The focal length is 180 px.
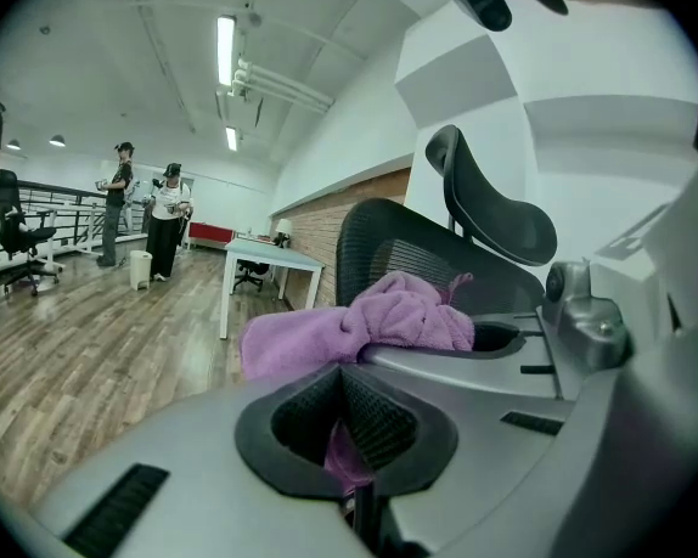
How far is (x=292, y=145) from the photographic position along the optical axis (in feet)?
10.576

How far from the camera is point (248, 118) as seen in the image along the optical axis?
87.99 inches

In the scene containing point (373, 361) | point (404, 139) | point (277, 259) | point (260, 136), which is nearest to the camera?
point (373, 361)

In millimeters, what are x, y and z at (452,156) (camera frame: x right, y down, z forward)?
(109, -125, 152)

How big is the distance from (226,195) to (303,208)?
2.916 meters

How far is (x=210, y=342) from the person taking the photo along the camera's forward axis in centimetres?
119.0

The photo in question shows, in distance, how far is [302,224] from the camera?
7.675 feet

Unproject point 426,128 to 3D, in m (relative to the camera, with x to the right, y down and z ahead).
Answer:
(0.324, -0.608, 0.581)

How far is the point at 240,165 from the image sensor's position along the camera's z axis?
12.011 feet

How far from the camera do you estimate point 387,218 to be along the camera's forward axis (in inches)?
6.98

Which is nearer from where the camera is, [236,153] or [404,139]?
[404,139]

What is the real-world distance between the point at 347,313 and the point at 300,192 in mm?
2414

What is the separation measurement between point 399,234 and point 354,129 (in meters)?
1.560

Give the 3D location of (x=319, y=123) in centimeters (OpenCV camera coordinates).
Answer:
(-40.2, -224.4, 209.6)

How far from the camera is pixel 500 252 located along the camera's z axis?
24.3 cm

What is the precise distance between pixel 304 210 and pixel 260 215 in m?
2.490

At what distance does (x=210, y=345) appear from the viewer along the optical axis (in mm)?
1152

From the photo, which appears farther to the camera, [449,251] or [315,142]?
[315,142]

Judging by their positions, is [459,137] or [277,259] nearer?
[459,137]

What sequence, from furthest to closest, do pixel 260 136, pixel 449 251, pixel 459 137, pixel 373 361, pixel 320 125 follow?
1. pixel 260 136
2. pixel 320 125
3. pixel 449 251
4. pixel 459 137
5. pixel 373 361

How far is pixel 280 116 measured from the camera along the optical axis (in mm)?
2426

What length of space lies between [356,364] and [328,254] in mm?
1535

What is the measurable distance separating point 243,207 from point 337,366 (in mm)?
4998
